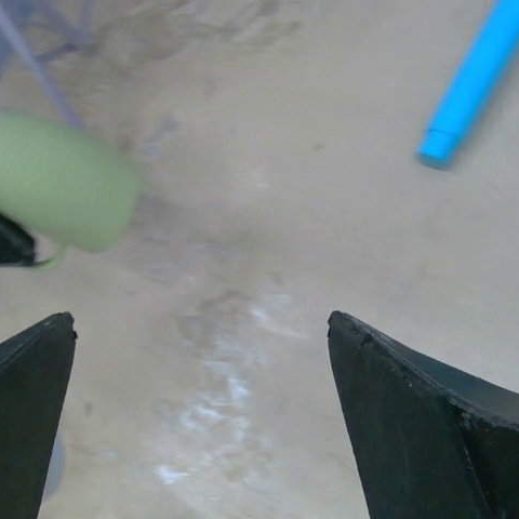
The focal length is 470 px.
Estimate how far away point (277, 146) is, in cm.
46.5
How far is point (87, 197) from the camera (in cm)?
32.4
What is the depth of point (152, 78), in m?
0.568
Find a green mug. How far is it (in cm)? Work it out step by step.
Position in the image: (51, 177)
Edges: (26, 227), (83, 132)
Span in pixels = √((83 − 26)² + (227 − 132)²) = 111 px
Actual span ≈ 7.8 cm
Depth = focal length × actual span / span in pixels = 470 × 7.8 / 111 = 33.0 cm
